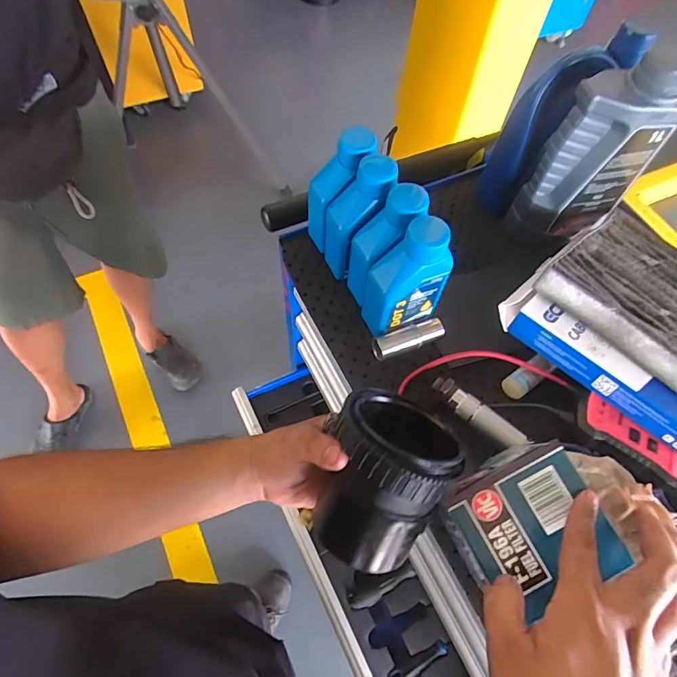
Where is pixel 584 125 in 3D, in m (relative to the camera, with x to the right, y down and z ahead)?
(0.256, -0.221, 0.473)

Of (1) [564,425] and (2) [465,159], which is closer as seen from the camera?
(1) [564,425]

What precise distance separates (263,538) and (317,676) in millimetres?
369

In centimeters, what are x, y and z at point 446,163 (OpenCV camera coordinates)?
(17.7, -28.5, 74.9)

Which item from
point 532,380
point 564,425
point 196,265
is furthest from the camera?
point 196,265

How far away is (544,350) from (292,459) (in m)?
0.286

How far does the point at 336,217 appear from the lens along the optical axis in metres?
0.487

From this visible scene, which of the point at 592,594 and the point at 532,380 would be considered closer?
the point at 592,594

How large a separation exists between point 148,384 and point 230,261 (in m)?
0.537

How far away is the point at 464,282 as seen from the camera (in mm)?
553

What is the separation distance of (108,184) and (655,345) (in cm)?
90.3

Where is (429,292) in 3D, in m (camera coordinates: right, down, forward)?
(0.095, -0.048, 0.473)

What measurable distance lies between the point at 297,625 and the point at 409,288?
3.708 ft

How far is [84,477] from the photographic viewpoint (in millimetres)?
362

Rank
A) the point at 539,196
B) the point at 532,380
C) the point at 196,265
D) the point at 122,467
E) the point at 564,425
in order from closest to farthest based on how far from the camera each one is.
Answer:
the point at 122,467
the point at 564,425
the point at 532,380
the point at 539,196
the point at 196,265

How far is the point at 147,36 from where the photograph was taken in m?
1.676

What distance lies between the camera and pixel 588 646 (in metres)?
0.232

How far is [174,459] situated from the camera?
0.380m

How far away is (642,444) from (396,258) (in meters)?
0.290

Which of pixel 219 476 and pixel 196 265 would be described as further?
pixel 196 265

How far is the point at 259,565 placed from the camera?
123.7cm

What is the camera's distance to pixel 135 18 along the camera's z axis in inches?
60.80

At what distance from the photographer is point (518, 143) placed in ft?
1.842
